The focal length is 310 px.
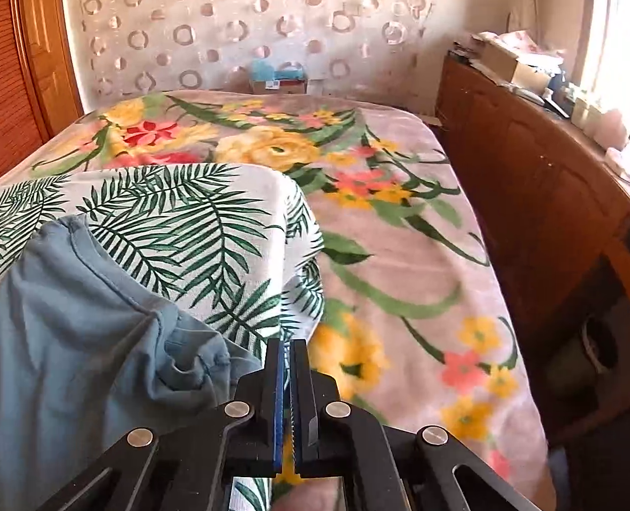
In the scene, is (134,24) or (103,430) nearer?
(103,430)

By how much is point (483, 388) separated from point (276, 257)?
0.40 meters

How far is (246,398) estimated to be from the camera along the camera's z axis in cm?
8.4

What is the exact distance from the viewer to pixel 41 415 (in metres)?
0.10

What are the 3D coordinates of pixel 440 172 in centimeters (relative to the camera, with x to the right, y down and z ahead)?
(36.2, -23.9, 83.7)

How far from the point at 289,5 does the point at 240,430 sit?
1940 millimetres

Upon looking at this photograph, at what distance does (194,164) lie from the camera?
0.29 meters

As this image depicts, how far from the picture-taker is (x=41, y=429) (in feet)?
0.33

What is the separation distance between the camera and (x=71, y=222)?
0.613ft

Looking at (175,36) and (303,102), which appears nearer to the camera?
(303,102)

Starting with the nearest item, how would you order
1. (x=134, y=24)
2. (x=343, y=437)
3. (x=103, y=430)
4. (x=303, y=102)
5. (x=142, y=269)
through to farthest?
(x=343, y=437)
(x=103, y=430)
(x=142, y=269)
(x=303, y=102)
(x=134, y=24)

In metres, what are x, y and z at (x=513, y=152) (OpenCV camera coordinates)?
(0.815, -0.425, 1.052)

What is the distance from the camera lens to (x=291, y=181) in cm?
28.4

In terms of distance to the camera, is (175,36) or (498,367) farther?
(175,36)

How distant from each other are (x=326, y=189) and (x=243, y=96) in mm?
738

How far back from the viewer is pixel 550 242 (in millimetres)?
863

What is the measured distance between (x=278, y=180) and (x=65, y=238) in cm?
18.8

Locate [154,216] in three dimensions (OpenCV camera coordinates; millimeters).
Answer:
(-132, -34, 237)

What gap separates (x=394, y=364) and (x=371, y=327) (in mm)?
71

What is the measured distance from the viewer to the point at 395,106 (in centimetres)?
173.2

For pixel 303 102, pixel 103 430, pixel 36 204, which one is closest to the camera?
pixel 103 430

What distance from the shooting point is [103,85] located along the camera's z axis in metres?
1.56

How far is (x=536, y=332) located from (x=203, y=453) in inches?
46.49
